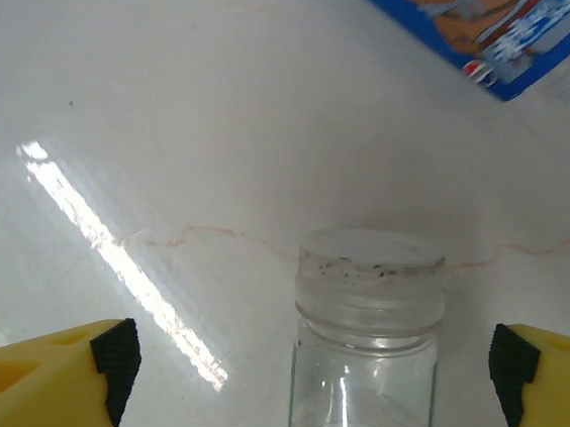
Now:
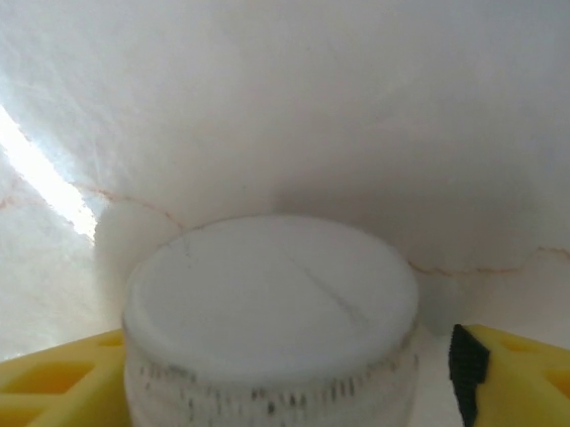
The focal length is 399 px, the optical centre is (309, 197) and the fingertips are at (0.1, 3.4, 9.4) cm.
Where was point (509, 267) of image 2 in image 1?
[485, 260]
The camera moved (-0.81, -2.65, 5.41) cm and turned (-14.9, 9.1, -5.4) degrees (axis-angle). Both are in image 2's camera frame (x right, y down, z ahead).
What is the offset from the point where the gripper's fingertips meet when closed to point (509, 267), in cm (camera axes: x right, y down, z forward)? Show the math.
Same point in image 1: (485, 260)
Lens distortion: small
Corrected for the turn = (485, 260) rotated by (14.9, -9.1, 5.4) degrees = (411, 167)
Disparity in y = 167 - 267 = -100 px
Pixels from centre = 167 - 197 = -30 px
Depth = (focal length * move down - pixels from centre * move ahead) / disparity = (399 * (-2.65) - (-30) * 5.41) / (-100) = (-1057.35 - (-162.3)) / (-100) = -895.05 / (-100) = 9.0 cm
Right of the camera = (x - centre x) * depth / focal length = (509 - 309) * 9.0 / 399 = 4.5 cm
Down from the camera = (y - centre y) * depth / focal length = (267 - 197) * 9.0 / 399 = 1.6 cm
From the fingertips = (right, down, depth) - fingertips = (4.5, 1.6, 9.0) - (0.1, 3.4, 9.4) = (4.4, -1.8, -0.4) cm
Between the fingers? maybe
